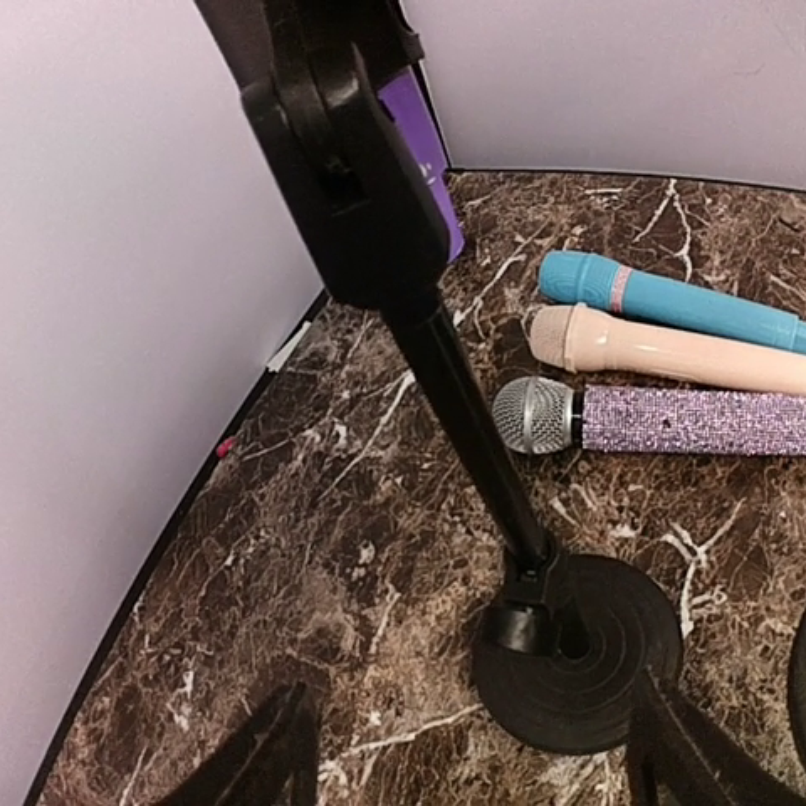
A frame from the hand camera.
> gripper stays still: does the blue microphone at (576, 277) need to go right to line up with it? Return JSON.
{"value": false}
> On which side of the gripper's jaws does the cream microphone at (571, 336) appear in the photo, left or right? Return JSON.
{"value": "right"}
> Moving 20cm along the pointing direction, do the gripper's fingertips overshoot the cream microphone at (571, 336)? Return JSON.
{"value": false}
